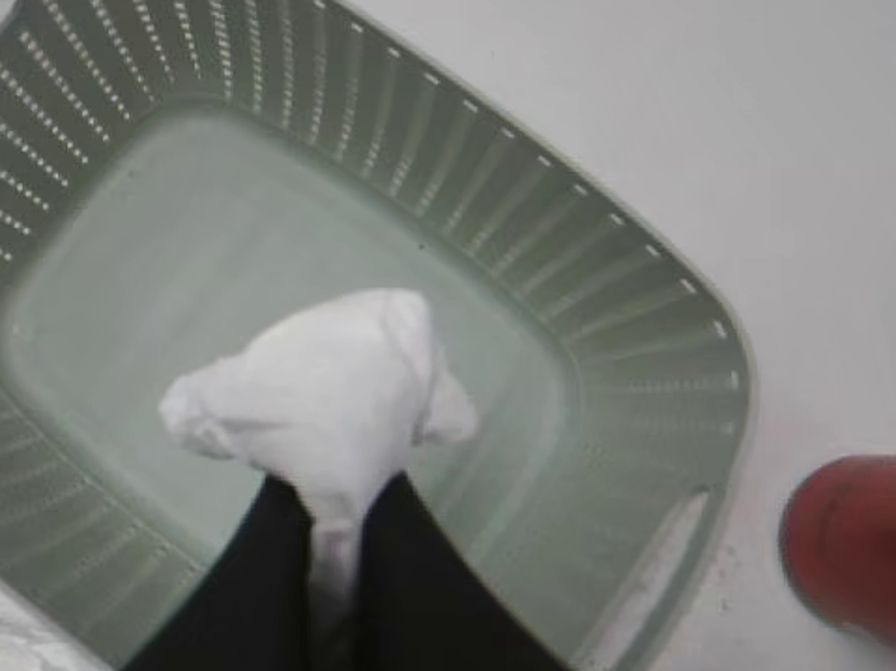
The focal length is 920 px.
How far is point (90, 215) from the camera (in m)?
0.30
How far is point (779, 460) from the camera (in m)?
0.29
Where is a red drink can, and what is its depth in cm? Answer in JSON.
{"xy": [867, 546], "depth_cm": 24.0}
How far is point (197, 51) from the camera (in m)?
0.28
